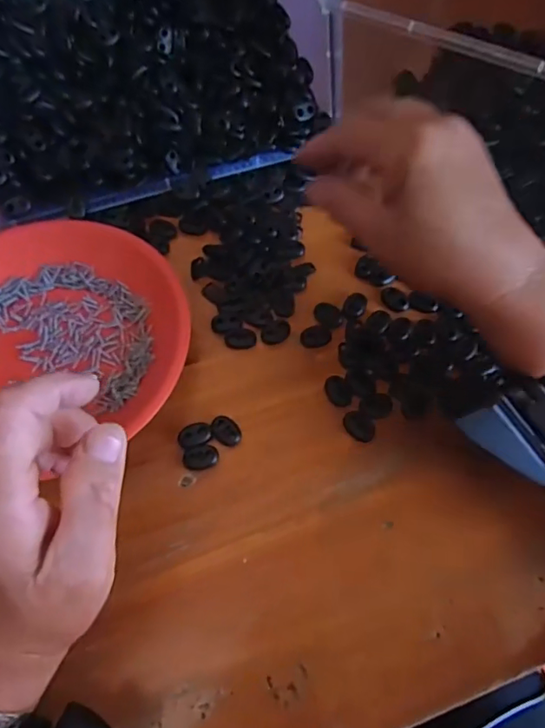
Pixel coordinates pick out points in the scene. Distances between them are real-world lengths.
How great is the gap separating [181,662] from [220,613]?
0.031 m

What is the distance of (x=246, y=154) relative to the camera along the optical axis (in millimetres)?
427

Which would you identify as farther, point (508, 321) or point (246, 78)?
point (246, 78)

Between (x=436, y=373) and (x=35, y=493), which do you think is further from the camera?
(x=436, y=373)

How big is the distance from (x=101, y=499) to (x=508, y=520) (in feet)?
0.784

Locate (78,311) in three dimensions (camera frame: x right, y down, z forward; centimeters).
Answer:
(-14.2, -3.8, 37.7)

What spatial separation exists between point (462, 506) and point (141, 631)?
19.9 centimetres

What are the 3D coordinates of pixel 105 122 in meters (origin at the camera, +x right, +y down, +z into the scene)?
(-0.132, -0.190, 0.408)

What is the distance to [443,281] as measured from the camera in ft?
0.829

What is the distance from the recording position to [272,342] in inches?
14.52

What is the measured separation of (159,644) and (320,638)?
0.088m

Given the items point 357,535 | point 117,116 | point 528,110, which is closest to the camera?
point 357,535

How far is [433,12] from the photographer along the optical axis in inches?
20.02

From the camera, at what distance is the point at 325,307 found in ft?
1.249

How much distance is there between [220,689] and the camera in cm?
27.4

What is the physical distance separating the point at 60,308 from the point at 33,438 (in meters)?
0.211

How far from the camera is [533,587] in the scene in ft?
0.978

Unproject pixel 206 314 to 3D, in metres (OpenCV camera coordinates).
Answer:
(-0.049, -0.036, 0.377)

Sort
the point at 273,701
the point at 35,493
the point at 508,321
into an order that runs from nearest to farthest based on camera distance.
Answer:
1. the point at 35,493
2. the point at 508,321
3. the point at 273,701

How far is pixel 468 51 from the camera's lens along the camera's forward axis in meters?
0.295

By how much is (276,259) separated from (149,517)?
21.0 cm

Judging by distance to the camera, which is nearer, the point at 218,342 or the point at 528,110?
the point at 218,342

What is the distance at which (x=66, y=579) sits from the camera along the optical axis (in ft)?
0.613
